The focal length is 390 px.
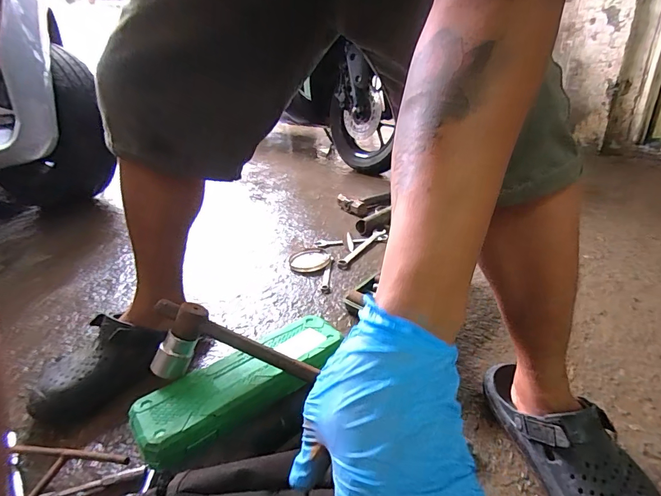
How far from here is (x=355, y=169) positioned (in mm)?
1733

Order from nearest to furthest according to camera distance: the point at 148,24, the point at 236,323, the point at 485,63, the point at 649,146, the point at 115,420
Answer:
the point at 485,63 → the point at 148,24 → the point at 115,420 → the point at 236,323 → the point at 649,146

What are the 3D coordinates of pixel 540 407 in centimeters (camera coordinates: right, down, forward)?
(25.9, 19.6, 45.3)

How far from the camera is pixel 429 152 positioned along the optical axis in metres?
0.22

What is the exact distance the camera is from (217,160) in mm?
497

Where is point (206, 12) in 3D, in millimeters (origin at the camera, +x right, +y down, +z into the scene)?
(-137, -263, 444)

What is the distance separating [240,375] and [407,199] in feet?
1.31

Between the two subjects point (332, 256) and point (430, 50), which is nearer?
point (430, 50)

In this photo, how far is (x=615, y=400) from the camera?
22.03 inches

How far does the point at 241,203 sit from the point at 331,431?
4.685 feet

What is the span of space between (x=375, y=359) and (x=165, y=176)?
396 millimetres

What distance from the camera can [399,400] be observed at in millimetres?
195

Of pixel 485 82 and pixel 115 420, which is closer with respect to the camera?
pixel 485 82

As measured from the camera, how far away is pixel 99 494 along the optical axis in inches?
19.48

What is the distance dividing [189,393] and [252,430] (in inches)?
3.64

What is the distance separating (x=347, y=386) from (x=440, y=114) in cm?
16.3

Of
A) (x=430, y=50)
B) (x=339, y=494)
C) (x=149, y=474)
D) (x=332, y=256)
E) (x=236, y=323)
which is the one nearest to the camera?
(x=339, y=494)

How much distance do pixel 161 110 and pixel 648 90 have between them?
6.587 feet

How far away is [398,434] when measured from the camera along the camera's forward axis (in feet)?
0.63

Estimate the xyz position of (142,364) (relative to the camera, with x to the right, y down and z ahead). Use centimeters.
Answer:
(-30.3, 18.9, 65.3)

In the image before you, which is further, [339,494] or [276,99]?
[276,99]

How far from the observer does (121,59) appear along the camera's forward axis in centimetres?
43.1

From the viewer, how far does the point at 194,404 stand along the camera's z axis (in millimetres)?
489
